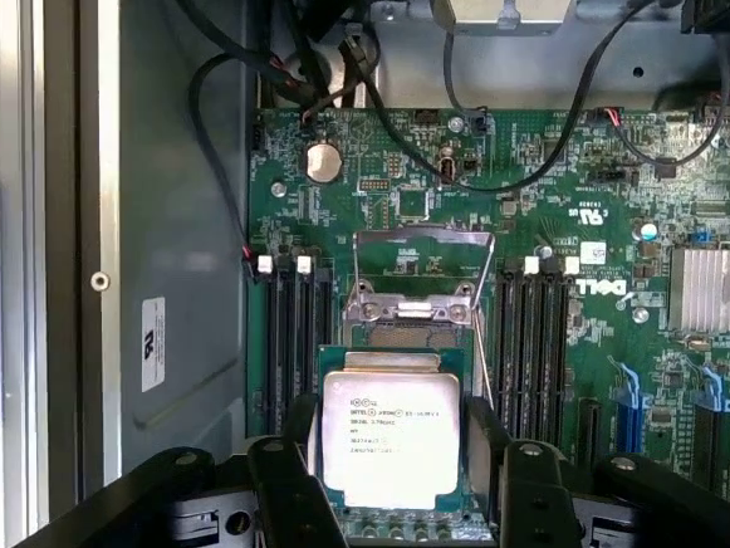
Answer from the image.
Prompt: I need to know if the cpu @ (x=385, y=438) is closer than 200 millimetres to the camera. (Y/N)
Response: Y.

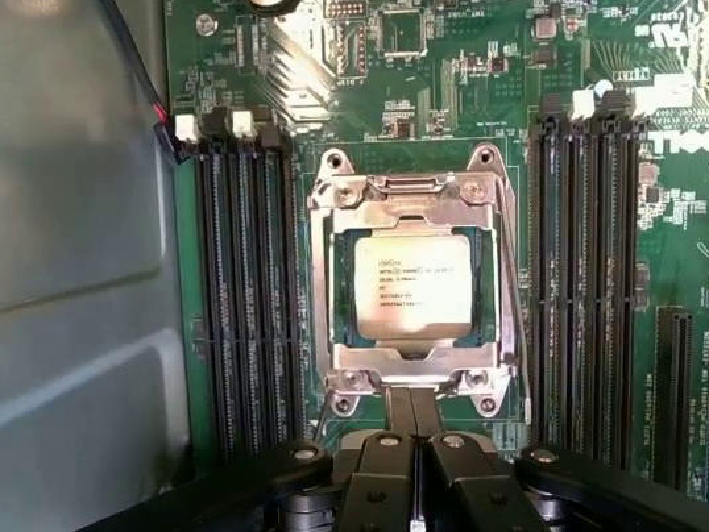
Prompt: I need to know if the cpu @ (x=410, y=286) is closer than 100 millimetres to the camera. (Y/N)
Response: N.

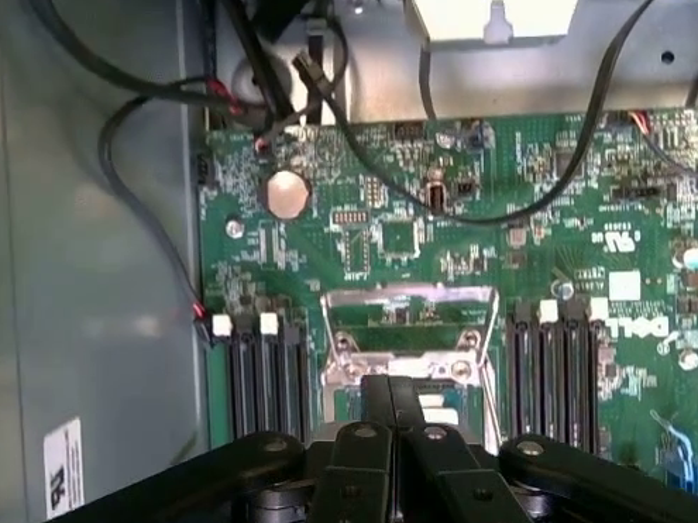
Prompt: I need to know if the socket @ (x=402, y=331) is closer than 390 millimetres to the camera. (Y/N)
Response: Y.

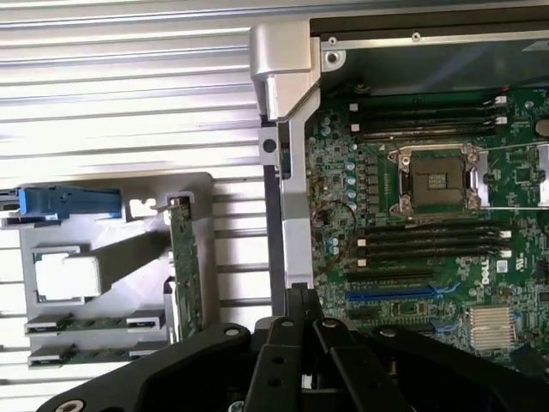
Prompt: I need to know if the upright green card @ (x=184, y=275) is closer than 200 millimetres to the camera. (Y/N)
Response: N.

